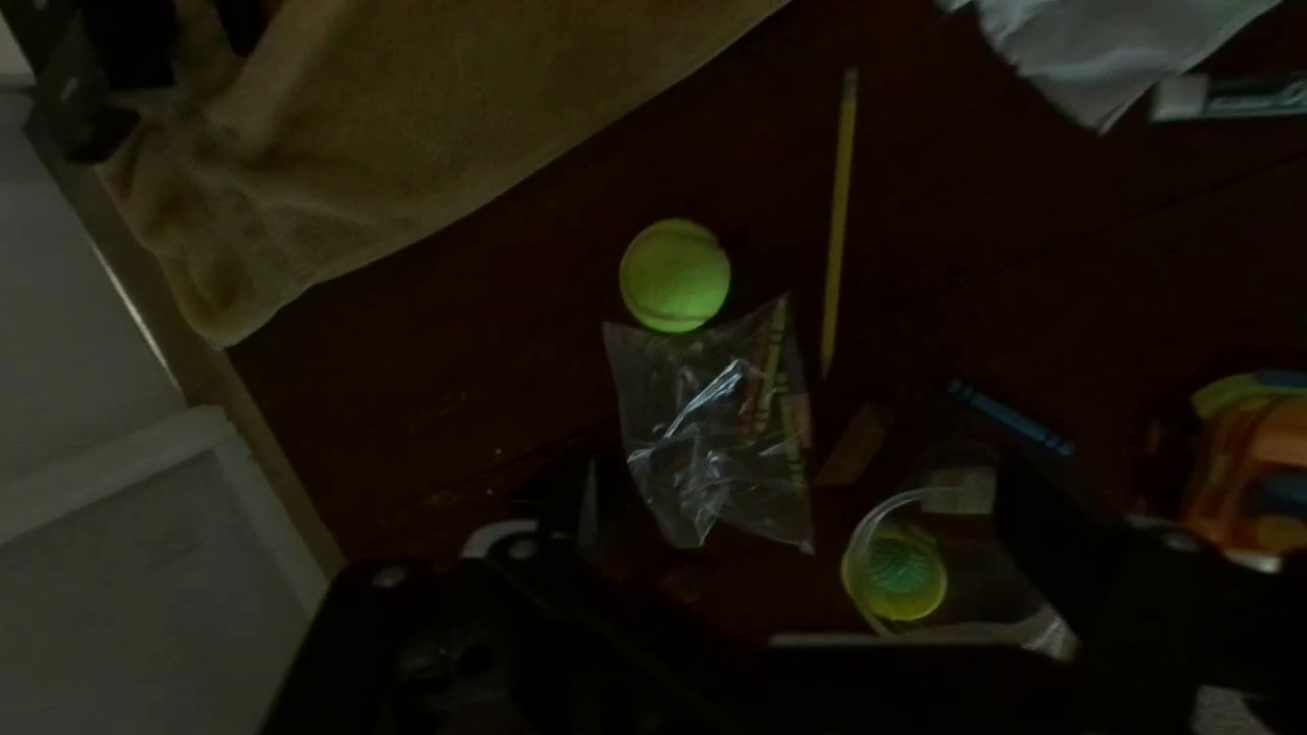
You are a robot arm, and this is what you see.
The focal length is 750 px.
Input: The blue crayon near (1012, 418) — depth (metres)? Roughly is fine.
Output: 0.42 metres.
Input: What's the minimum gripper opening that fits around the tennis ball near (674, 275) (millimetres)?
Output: 62 millimetres.
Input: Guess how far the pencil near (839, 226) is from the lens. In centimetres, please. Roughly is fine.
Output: 42 centimetres.
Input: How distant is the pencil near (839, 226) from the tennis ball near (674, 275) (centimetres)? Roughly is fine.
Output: 10 centimetres.
